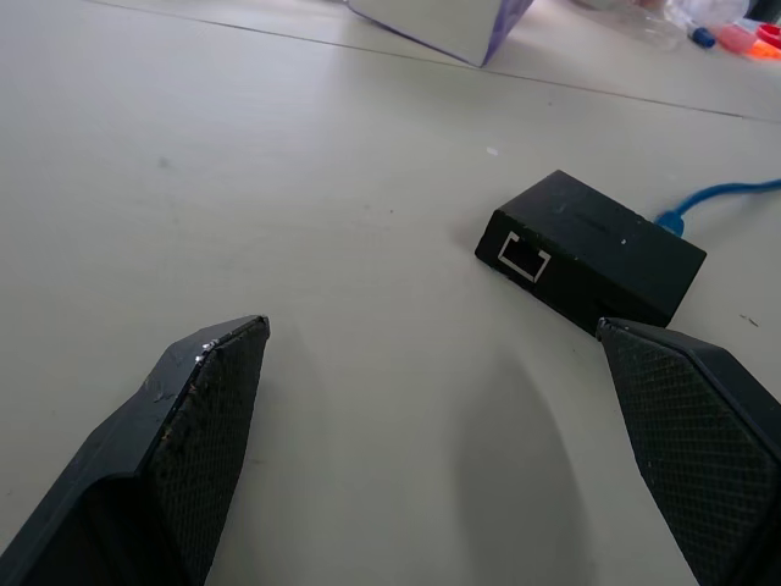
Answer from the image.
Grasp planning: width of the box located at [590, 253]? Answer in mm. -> 56 mm
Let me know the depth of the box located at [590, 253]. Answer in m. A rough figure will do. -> 0.14 m
